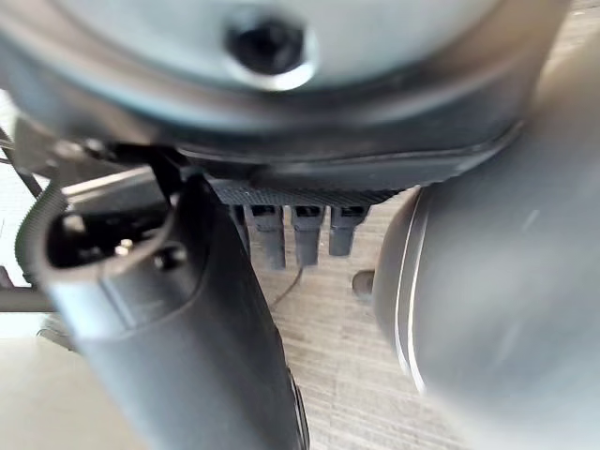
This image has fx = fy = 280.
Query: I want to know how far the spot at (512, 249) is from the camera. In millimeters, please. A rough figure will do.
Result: Measured from the camera, the spot at (512, 249) is 85mm away.
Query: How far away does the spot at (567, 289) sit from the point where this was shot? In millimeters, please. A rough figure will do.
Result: Along the camera's viewing axis, the spot at (567, 289) is 74mm out.
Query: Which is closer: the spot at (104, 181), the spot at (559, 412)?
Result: Measured from the camera, the closer of the spot at (104, 181) and the spot at (559, 412) is the spot at (104, 181).
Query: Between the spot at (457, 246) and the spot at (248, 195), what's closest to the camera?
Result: From the camera's viewpoint, the closer of the spot at (457, 246) and the spot at (248, 195) is the spot at (248, 195).
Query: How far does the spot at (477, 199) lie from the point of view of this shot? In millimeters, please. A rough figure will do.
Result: The spot at (477, 199) is at a depth of 93mm.
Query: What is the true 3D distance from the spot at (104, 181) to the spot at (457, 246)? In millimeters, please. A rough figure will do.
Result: A string stretched from the spot at (104, 181) to the spot at (457, 246) would measure 105mm.
